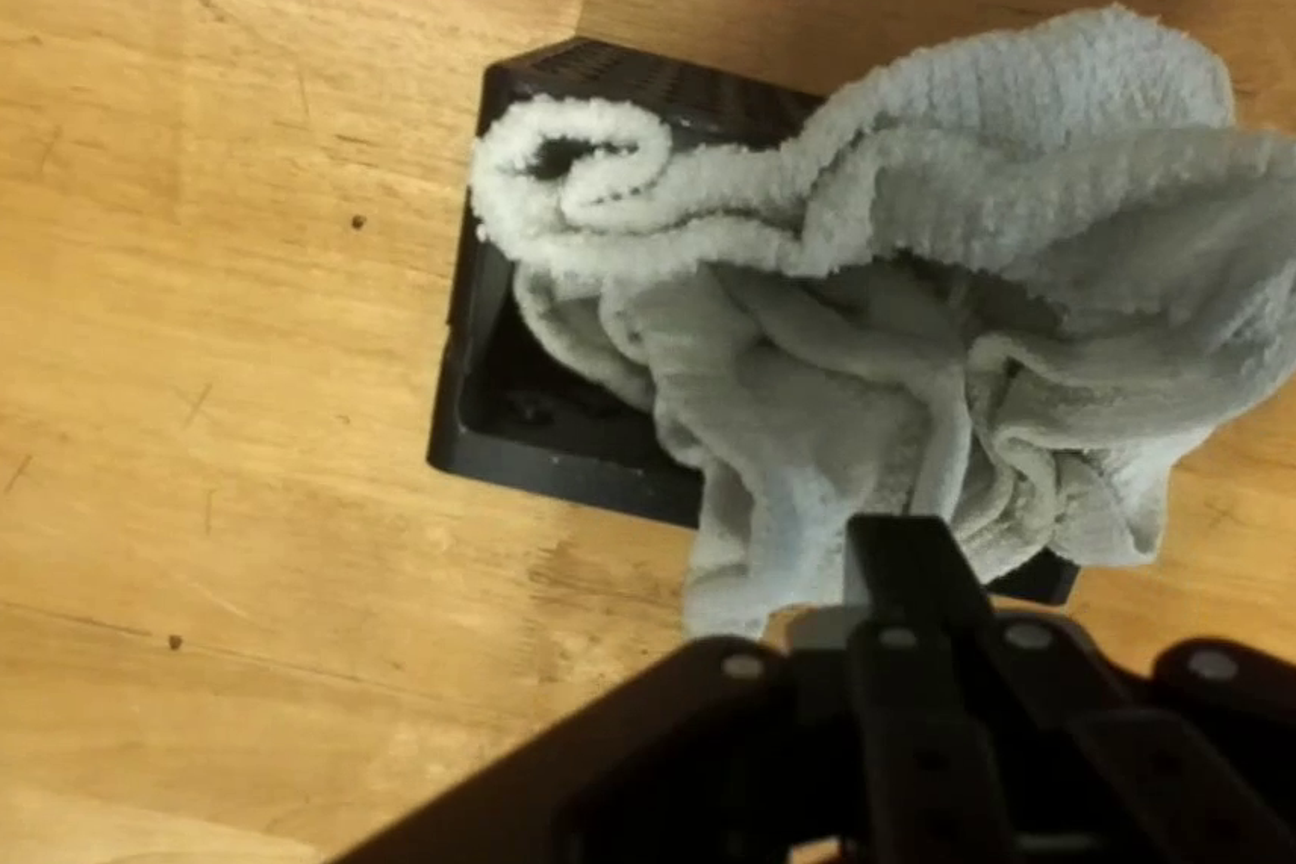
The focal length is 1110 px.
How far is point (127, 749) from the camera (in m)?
0.411
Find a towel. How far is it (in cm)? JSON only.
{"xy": [934, 312], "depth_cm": 21.0}
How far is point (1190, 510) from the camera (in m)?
0.366
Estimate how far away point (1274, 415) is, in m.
0.353
